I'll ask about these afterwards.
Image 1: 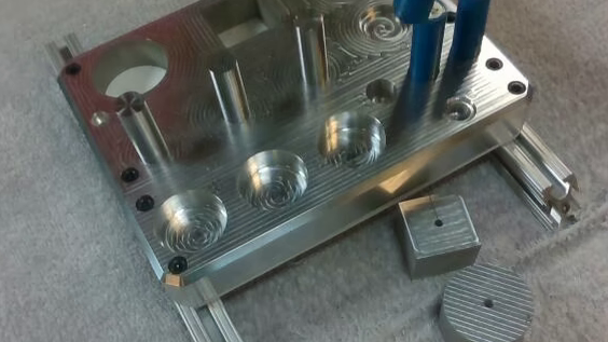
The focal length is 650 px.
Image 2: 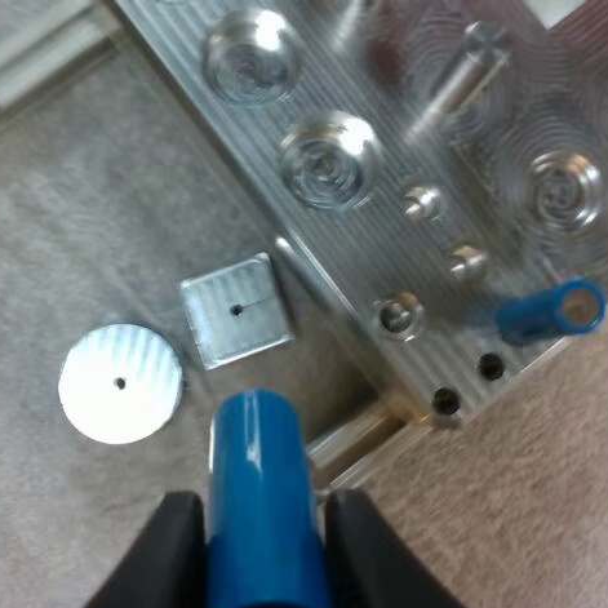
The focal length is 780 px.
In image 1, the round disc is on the right.
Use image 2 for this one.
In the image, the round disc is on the left.
